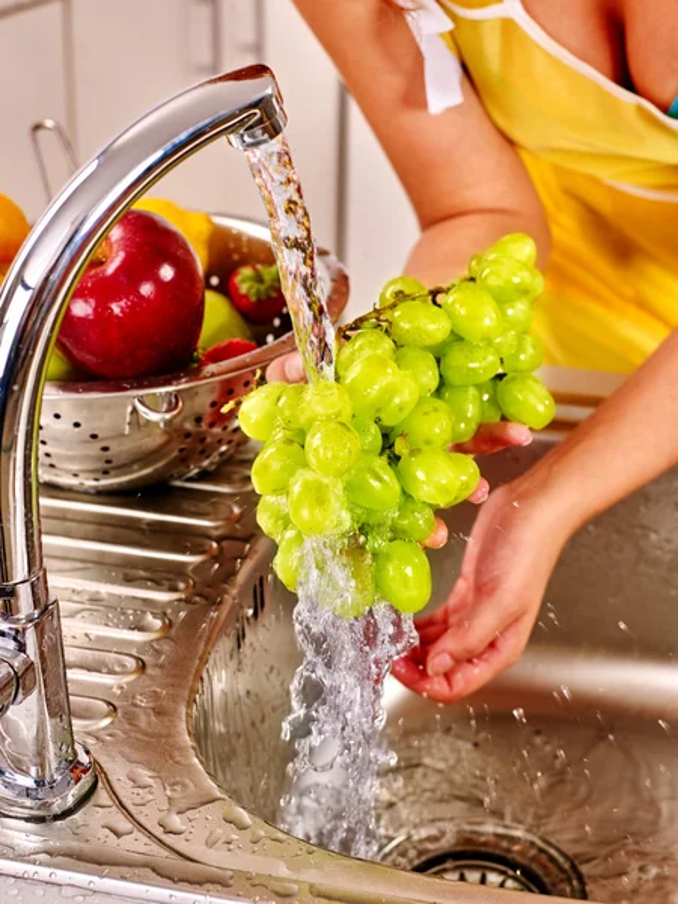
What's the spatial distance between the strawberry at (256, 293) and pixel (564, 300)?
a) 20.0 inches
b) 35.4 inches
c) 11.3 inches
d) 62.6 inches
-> c)
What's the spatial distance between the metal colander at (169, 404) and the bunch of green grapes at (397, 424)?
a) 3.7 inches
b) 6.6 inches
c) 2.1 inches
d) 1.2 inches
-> b)
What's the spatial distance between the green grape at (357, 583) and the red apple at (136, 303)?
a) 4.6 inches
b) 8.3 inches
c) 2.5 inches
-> b)
